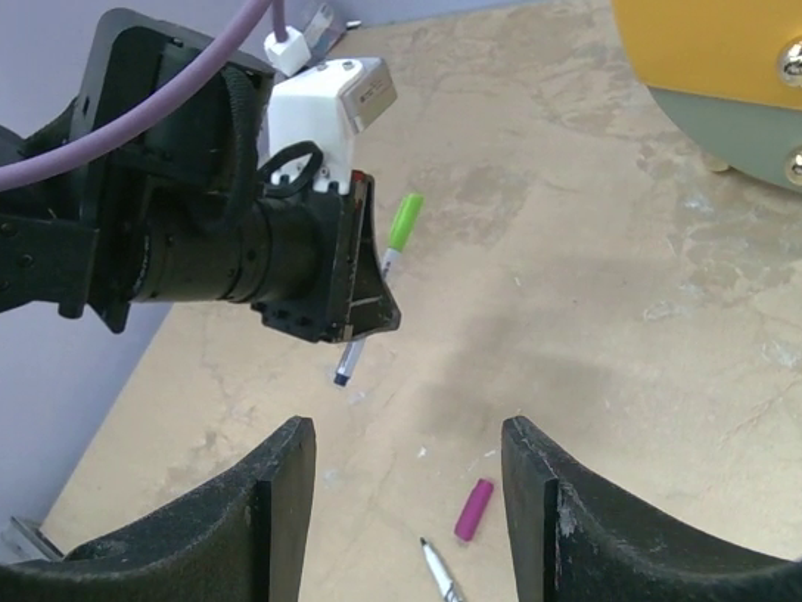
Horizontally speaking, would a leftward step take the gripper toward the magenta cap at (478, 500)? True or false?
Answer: false
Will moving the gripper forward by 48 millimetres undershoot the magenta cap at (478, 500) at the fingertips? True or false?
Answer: true
